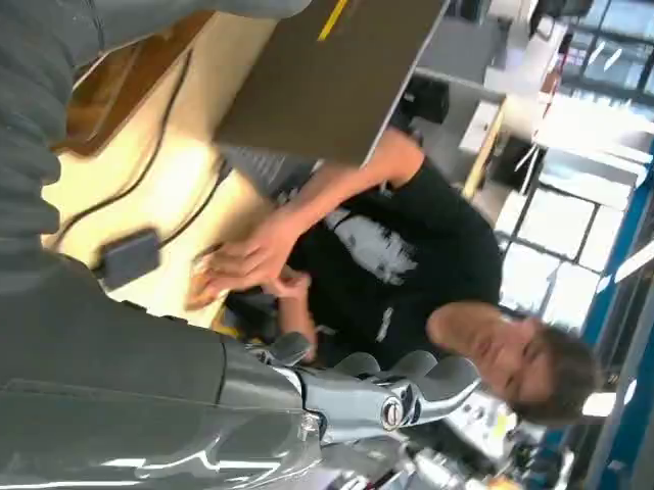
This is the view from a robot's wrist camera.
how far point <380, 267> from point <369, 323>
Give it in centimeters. Best guess: 12.8 cm.
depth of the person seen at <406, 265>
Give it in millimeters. Roughly 971 mm.
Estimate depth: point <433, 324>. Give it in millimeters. Around 949 mm.
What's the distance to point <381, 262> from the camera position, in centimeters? Maybe 98.3 cm.
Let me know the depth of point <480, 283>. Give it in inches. About 36.6 in.
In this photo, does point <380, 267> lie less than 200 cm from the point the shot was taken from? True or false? True
